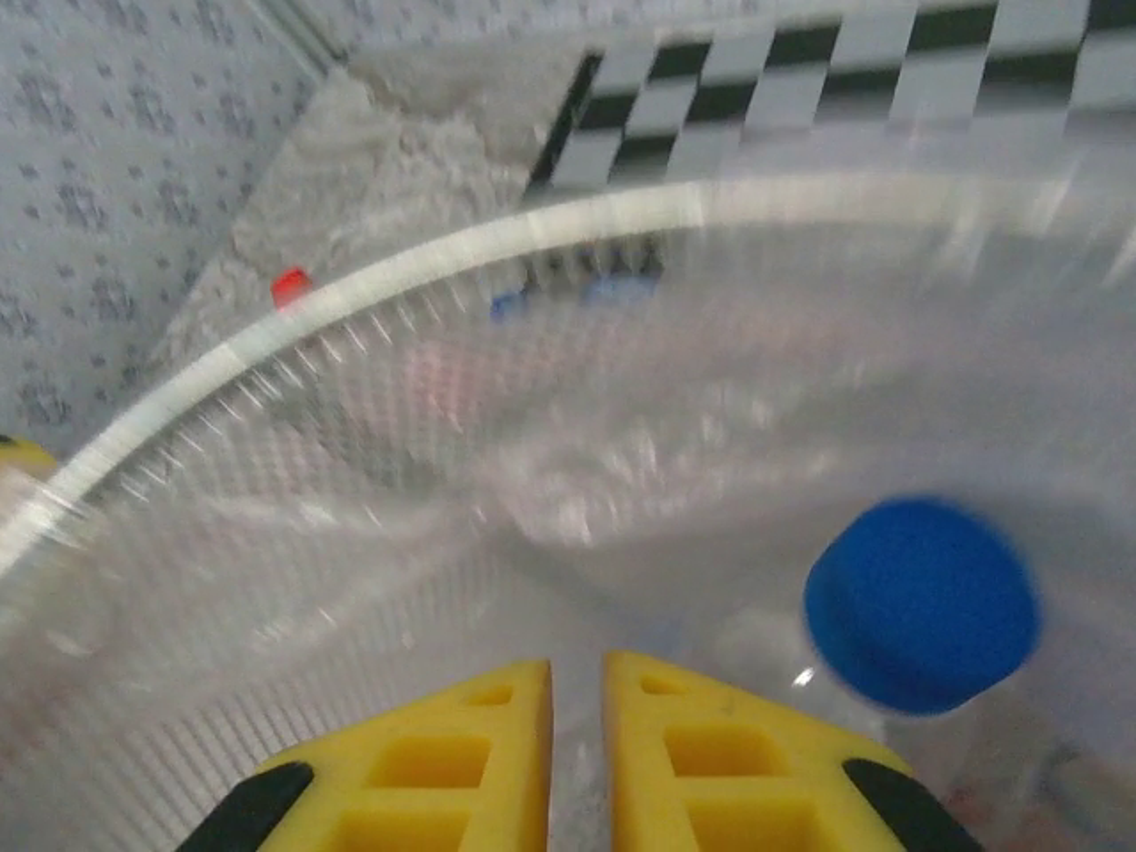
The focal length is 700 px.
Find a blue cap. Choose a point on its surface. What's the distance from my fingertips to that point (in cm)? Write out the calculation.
Where the fingertips would meet: pixel (578, 689), depth ≈ 9.3 cm
Blue cap: pixel (920, 606), depth ≈ 10.2 cm
Ahead = object depth − fingertip depth = 10.2 − 9.3 = 0.9 cm
Right of the fingertips ≈ 5.1 cm
Down from the fingertips ≈ -0.9 cm
Straight-line distance = √(ahead² + right² + down²) = √(0.9² + 5.1² + (-0.9)²) = 5.3 cm
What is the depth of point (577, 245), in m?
0.087
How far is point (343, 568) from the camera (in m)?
0.137
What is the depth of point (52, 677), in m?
0.115
